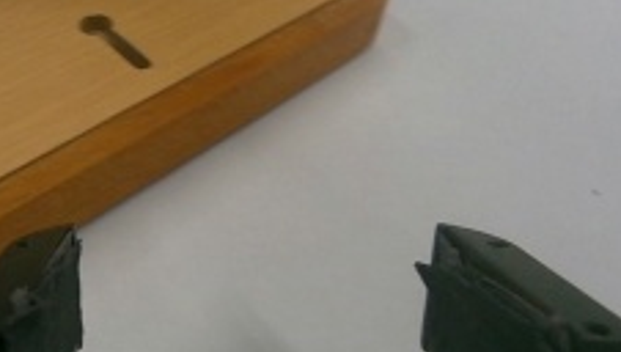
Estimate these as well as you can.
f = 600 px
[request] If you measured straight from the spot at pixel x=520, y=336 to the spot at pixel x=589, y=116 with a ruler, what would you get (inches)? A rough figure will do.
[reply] 6 inches
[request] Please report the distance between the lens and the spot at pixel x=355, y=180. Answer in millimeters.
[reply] 175 millimeters
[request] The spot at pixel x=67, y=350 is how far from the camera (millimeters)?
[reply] 78 millimeters
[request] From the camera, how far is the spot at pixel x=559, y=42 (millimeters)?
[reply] 228 millimeters
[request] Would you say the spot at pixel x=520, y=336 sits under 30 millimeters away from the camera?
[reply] nope
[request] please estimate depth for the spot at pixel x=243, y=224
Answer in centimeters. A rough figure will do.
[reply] 16 centimeters
